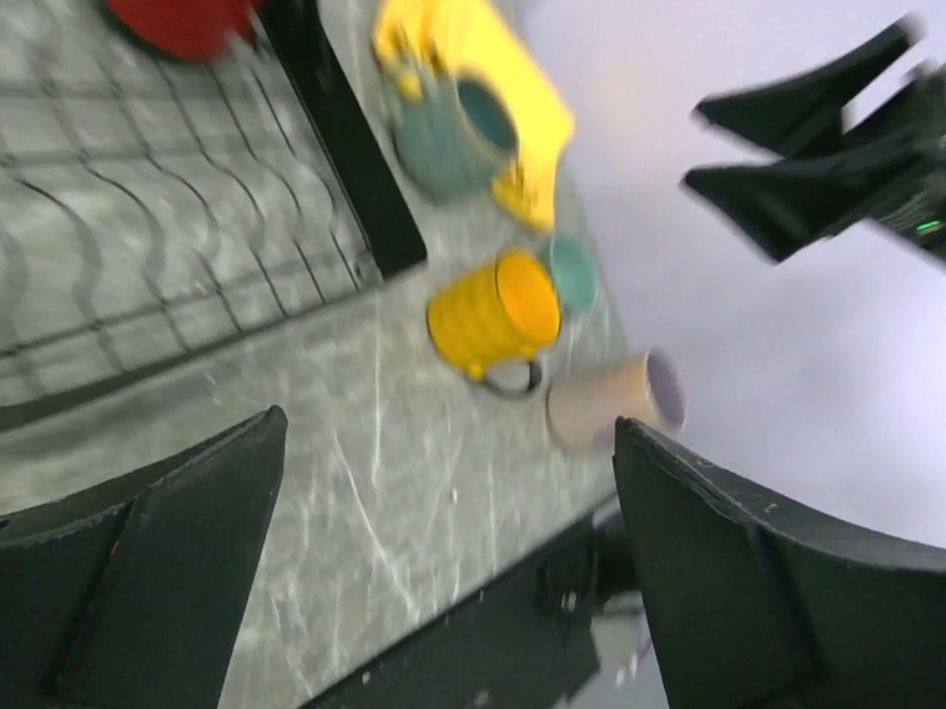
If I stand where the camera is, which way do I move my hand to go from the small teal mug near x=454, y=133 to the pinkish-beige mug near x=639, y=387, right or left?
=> Right
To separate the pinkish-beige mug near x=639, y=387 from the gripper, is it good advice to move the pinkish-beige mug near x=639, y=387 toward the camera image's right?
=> Yes
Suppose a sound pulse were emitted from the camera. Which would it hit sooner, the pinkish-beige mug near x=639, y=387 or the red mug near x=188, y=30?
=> The red mug
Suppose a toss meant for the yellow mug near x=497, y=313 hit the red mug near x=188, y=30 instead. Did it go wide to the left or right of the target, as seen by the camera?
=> Left
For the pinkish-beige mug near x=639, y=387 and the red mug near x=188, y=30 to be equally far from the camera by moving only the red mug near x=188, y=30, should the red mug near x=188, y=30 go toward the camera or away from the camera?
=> Away from the camera
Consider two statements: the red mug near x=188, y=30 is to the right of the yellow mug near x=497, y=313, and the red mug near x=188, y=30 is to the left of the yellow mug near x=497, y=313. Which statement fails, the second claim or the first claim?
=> The first claim
